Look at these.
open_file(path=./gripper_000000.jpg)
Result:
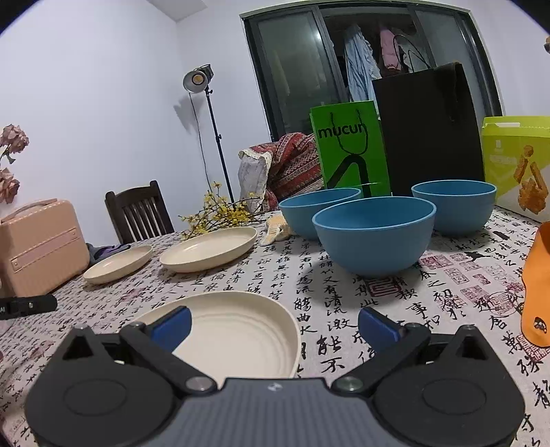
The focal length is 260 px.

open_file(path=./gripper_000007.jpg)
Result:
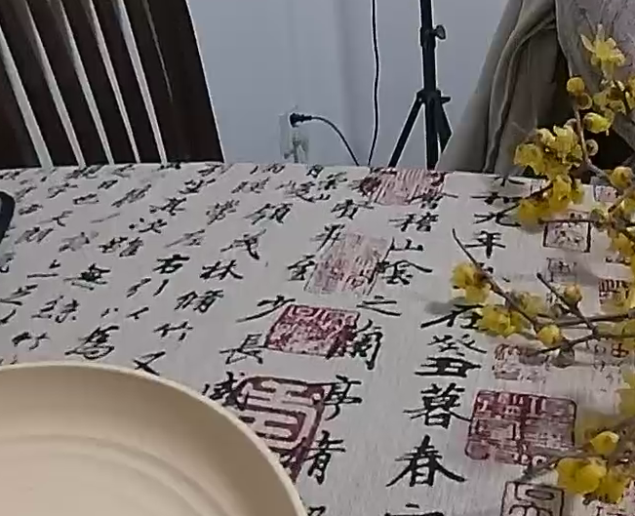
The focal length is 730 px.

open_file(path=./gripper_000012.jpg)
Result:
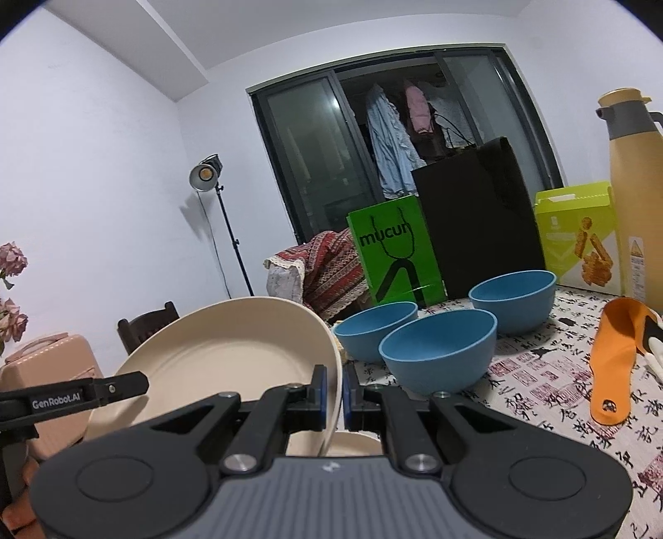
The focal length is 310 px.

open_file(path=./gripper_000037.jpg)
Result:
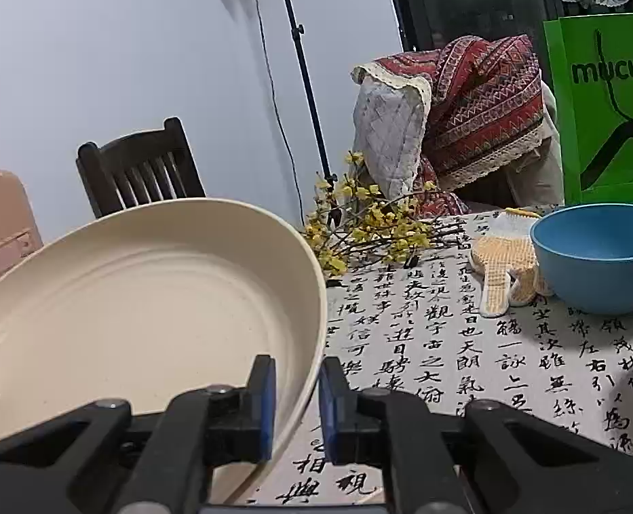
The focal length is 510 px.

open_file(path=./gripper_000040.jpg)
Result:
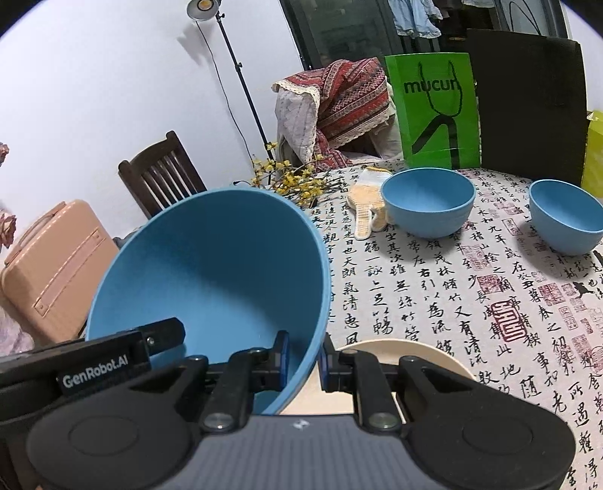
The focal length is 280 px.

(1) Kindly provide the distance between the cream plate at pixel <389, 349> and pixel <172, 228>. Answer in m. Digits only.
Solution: 0.214
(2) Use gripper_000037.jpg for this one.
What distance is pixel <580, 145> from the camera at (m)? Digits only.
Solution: 0.577
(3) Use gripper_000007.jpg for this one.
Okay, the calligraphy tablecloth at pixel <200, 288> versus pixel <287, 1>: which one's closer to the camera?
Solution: calligraphy tablecloth at pixel <200, 288>
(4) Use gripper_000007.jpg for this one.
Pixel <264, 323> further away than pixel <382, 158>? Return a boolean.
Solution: False
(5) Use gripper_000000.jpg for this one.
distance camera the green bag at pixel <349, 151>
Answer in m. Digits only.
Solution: 0.606
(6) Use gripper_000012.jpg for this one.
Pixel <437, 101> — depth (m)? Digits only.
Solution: 2.544
